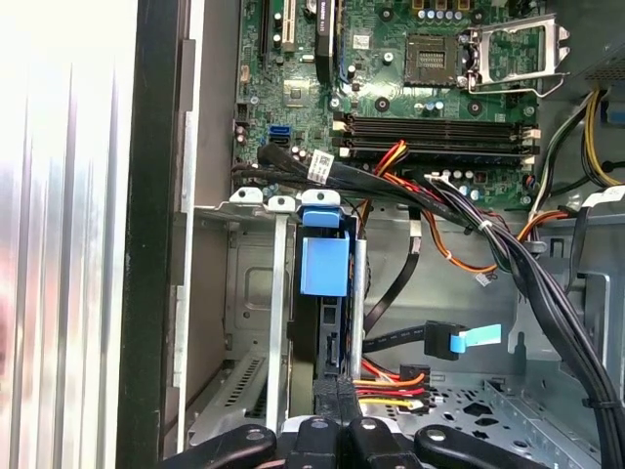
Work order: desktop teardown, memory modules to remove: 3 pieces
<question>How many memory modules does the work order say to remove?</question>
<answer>The work order says to remove 3 memory modules.</answer>
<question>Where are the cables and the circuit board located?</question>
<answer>Inside an open computer case</answer>
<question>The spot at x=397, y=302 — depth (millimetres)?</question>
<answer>331 mm</answer>
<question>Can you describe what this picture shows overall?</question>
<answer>The photo looks down into an open desktop computer case with a green circuit board at the top and bundles of cables running across the middle. A drive bay with bright blue plastic parts sits near the center, and black gripper parts show at the bottom edge. A bright, ridged silvery surface is on the left, outside the case.</answer>
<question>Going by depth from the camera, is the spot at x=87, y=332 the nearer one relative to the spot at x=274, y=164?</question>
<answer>nope</answer>
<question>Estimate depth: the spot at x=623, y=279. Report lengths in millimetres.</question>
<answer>213 mm</answer>
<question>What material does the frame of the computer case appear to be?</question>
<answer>Grey sheet metal</answer>
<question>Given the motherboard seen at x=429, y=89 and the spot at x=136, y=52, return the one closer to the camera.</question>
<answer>the spot at x=136, y=52</answer>
